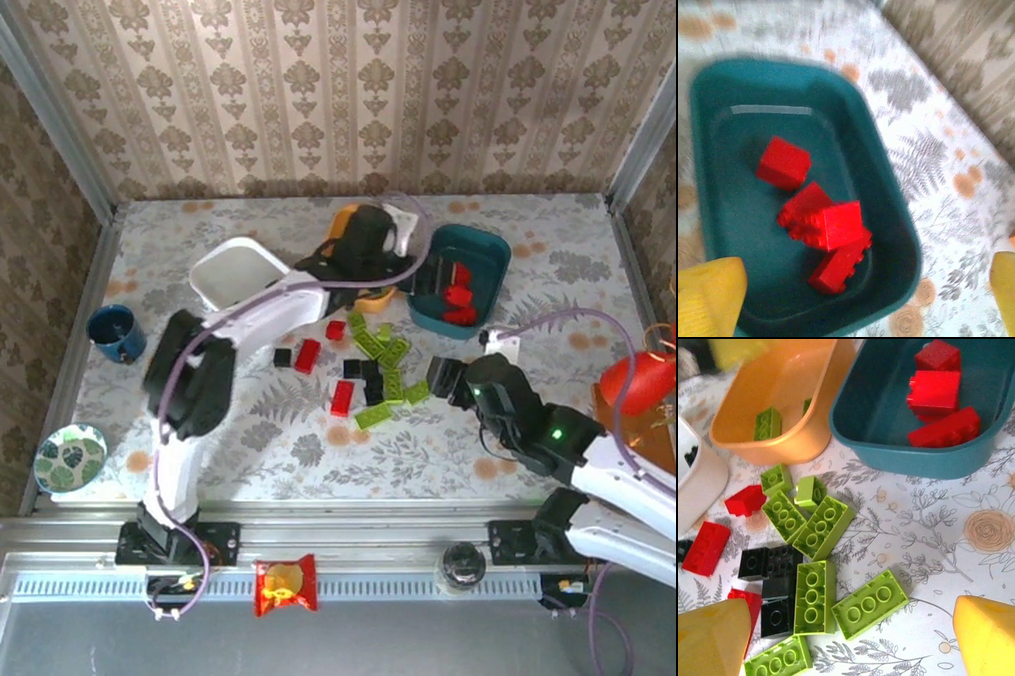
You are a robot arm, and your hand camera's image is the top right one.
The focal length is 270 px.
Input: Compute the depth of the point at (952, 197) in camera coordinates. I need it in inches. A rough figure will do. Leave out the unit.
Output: 15
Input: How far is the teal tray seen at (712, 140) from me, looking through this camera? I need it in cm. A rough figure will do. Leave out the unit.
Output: 27
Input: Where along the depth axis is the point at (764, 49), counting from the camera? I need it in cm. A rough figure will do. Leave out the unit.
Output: 36
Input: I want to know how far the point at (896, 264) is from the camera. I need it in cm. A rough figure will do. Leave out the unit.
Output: 25
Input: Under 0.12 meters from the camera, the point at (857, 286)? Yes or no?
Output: no
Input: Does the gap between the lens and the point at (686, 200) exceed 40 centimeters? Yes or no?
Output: no
